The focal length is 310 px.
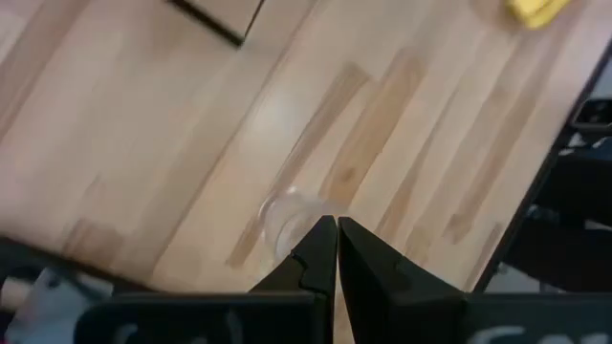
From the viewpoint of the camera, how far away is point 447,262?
1.355ft

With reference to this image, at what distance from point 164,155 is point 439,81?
0.31 metres

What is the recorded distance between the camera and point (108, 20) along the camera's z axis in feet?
0.80

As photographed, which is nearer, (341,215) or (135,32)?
(135,32)

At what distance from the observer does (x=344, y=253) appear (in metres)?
0.09

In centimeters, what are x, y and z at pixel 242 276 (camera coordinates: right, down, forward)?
(-6.8, 10.5, 31.8)

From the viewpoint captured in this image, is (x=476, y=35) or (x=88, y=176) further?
(x=476, y=35)

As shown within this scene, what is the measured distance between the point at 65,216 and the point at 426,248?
15.18 inches

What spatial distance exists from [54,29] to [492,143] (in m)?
0.48

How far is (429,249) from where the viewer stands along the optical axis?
39.8cm

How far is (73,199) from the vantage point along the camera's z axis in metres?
0.26

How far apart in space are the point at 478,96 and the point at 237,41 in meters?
0.30

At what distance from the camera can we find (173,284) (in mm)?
296

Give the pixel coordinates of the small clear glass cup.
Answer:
[292,215]

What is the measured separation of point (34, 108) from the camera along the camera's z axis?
0.24m

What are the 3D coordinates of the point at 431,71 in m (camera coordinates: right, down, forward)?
(0.142, -0.120, 0.355)

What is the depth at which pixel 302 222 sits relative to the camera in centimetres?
33.1

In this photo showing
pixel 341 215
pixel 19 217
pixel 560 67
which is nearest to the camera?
pixel 19 217
